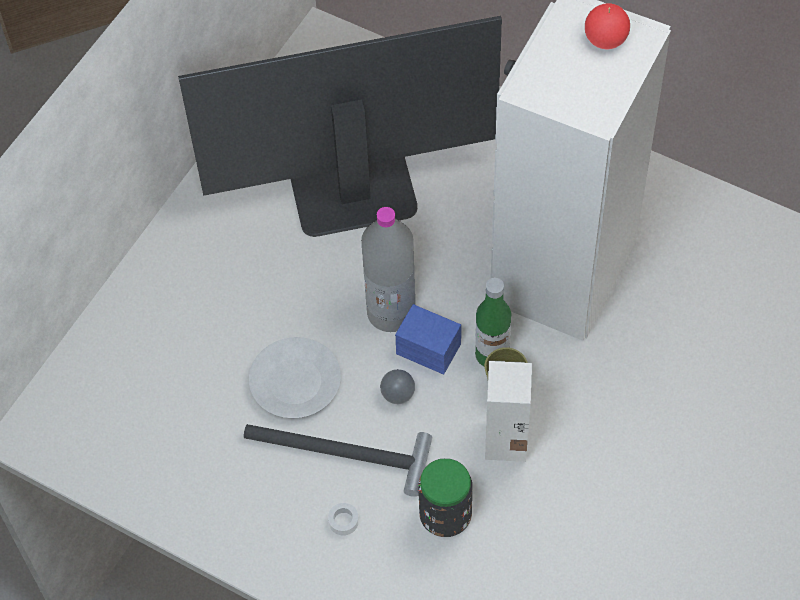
From the viewpoint of this photo, the ball at [397, 386] is 3.04 metres away.
The box at [508, 410] is at a depth of 2.86 metres.
The straight-line distance between the point at [325, 173] and the box at [508, 410] is 0.70 metres.
